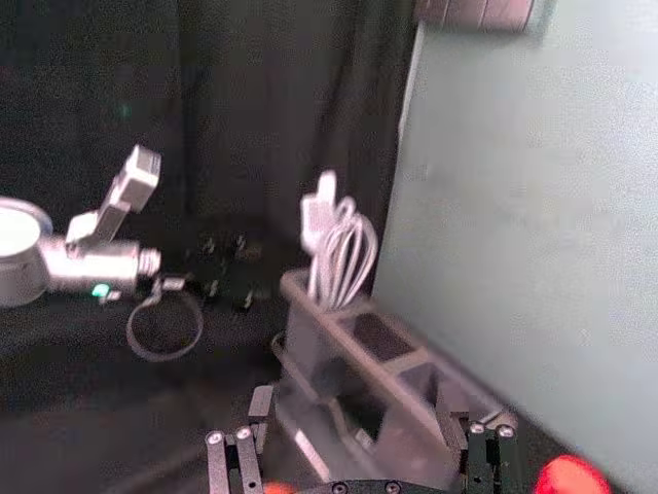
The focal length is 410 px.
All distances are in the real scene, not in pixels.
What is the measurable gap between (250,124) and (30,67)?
1.283 ft

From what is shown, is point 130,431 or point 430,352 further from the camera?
point 130,431

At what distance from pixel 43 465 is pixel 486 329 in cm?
79.2

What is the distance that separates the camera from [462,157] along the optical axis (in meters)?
0.86

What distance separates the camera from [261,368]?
51.1cm

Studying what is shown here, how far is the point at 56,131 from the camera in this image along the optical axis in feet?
2.38

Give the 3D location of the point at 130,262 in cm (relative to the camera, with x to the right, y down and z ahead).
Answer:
(-21.4, 1.6, 43.5)

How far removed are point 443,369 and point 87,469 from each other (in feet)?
1.07

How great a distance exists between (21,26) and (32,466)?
0.66 metres

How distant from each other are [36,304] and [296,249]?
0.46 m

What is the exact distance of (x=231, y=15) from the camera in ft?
2.54

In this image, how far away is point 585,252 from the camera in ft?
2.30

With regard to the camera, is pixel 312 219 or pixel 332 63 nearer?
pixel 312 219

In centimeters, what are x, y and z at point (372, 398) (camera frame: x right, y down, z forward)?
(5.5, 18.7, 50.2)

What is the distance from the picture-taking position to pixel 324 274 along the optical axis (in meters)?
0.38

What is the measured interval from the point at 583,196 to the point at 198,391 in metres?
0.68

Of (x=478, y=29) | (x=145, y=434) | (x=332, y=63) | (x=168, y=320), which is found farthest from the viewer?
(x=332, y=63)

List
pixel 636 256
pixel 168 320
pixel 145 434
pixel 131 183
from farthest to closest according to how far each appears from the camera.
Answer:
pixel 636 256 → pixel 168 320 → pixel 145 434 → pixel 131 183

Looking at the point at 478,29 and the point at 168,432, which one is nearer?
the point at 168,432

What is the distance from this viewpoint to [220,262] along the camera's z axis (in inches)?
19.76

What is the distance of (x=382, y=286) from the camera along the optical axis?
43.76 inches

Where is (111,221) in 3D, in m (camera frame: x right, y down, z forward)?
(-0.211, -0.025, 0.392)

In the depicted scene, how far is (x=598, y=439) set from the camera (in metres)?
0.73
